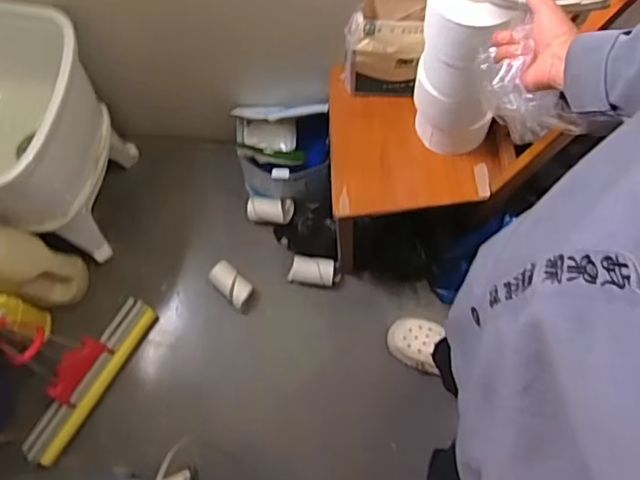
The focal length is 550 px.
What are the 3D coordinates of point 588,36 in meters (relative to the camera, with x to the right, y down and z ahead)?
(0.268, -0.205, 0.537)

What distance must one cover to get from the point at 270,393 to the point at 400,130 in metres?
0.682

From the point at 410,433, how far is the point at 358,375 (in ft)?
0.559

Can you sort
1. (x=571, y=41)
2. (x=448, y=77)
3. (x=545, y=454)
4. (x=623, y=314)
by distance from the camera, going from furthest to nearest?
(x=448, y=77) → (x=571, y=41) → (x=545, y=454) → (x=623, y=314)

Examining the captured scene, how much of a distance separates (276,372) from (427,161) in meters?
0.622

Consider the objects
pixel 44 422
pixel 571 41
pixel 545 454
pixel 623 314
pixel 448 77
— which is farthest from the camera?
pixel 44 422

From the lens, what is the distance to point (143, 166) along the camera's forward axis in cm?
151.8

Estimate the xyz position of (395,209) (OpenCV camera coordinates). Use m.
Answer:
(0.142, -0.063, 1.051)

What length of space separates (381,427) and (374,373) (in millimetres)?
118

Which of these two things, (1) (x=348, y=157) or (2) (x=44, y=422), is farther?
(2) (x=44, y=422)

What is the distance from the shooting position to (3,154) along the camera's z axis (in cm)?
115.5

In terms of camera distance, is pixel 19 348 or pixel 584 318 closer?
pixel 584 318

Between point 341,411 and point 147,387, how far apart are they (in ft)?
1.500

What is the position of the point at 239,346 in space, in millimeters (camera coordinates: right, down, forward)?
(-193, 243, 1353)

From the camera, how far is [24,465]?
4.063 ft

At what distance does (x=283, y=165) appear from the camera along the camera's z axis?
4.143ft

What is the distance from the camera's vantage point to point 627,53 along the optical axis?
1.605 ft

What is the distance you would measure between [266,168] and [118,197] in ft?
1.638

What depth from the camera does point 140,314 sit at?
133.2 cm

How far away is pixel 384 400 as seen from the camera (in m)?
1.385

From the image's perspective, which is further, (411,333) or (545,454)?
(411,333)

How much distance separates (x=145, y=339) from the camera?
1353 mm

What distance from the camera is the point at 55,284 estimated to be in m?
1.270
